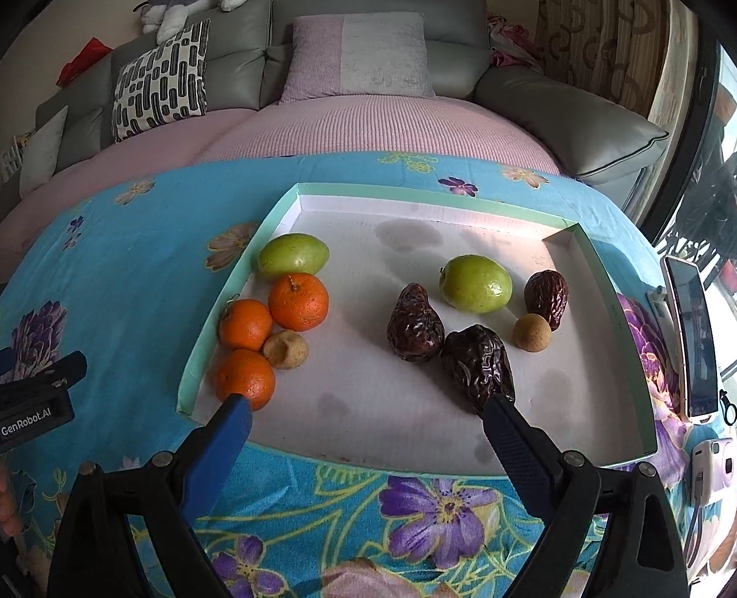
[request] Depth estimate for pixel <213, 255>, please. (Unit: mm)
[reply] I'd estimate 251 millimetres.
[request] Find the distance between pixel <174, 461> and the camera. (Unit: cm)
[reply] The camera is 6.0 centimetres from pixel <174, 461>.
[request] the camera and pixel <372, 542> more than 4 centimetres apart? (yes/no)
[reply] Yes
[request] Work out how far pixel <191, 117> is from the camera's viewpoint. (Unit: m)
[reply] It's roughly 0.666 metres from the lens.
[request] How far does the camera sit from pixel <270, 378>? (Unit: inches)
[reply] Approximately 5.9 inches.
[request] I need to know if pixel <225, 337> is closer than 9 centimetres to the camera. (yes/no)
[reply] No
